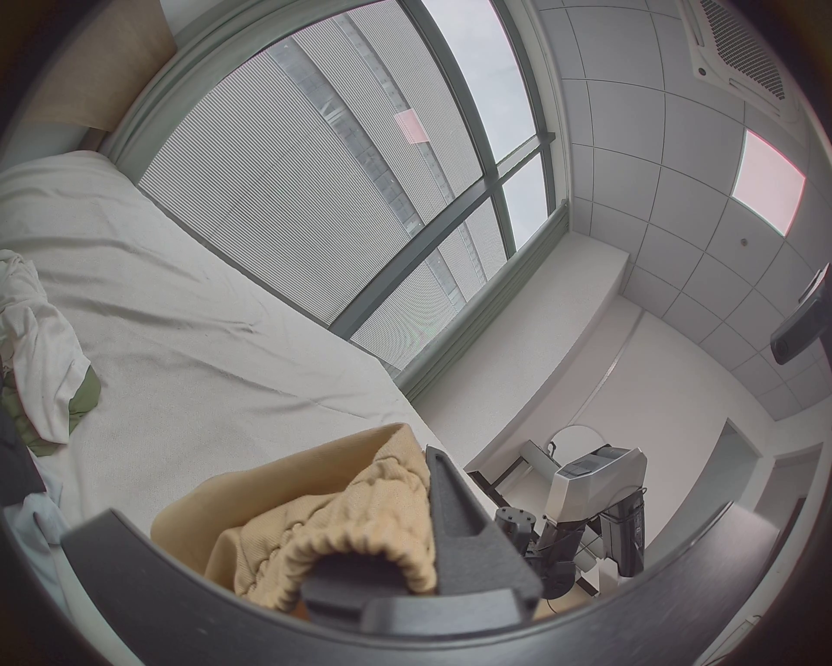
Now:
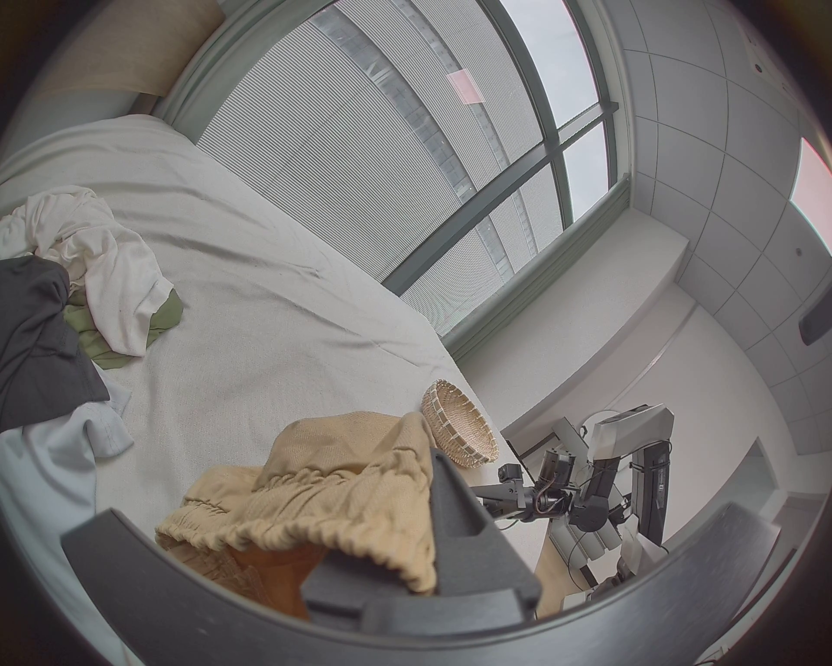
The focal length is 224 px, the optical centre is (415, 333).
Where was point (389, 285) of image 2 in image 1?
[338, 327]
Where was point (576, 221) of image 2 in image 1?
[519, 250]
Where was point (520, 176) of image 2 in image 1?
[465, 209]
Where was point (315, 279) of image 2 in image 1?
[247, 335]
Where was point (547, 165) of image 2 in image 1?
[488, 199]
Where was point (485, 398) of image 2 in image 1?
[446, 434]
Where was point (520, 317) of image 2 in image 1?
[473, 348]
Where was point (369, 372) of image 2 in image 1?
[306, 437]
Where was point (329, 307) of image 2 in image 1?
[261, 367]
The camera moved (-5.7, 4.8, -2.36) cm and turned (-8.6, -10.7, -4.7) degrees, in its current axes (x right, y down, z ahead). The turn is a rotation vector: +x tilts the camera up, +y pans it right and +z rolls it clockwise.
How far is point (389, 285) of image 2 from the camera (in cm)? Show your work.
Same point in image 1: (338, 327)
Lens distortion: small
Without the rotation = (338, 327) rotated by (8.6, 10.7, 4.7) degrees = (384, 289)
Shift in x = 384 - 389 = -5 px, too small to triangulate
Depth by eye ≈ 147.0 cm
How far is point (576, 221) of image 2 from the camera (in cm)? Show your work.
Same point in image 1: (519, 250)
Lens distortion: too large to triangulate
Depth by eye ≈ 161.9 cm
